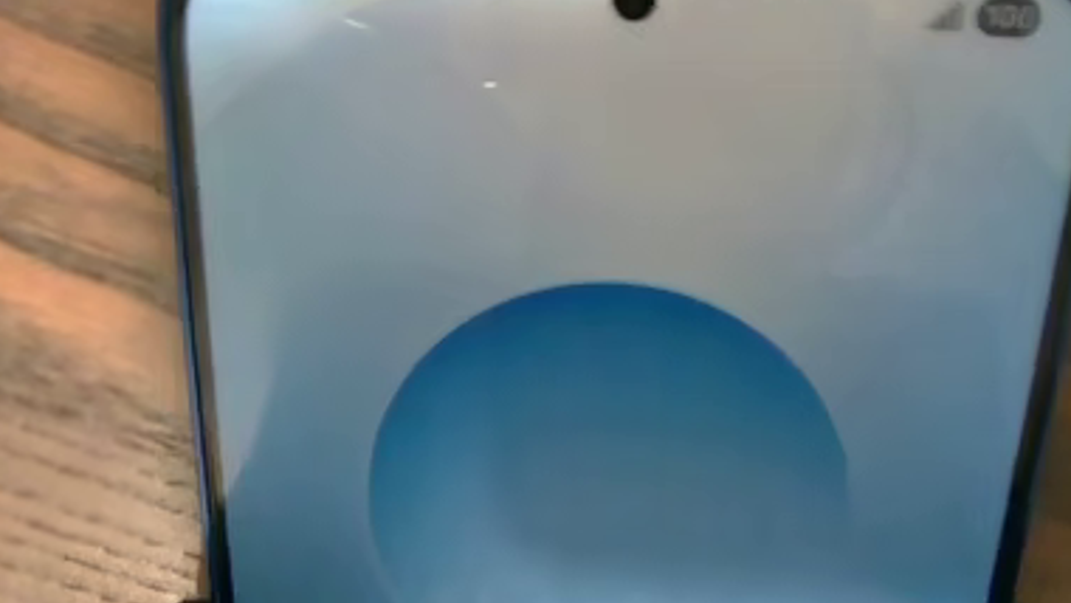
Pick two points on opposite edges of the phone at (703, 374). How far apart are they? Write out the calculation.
True span ≈ 7.5 cm
Edges: (193, 374), (1055, 374)
Span in the image = 1055 − 193 = 862 px
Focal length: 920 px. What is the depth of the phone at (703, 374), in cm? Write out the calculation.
Depth = focal length × true span ÷ span in the image = 920 × 7.5 ÷ 862 = 8.0 cm
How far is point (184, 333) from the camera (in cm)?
8.7
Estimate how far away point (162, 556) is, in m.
0.095
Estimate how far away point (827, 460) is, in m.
0.080
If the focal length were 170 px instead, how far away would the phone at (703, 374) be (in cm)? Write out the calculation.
Depth = focal length × true span ÷ span in the image = 170 × 7.5 ÷ 862 = 1.5 cm
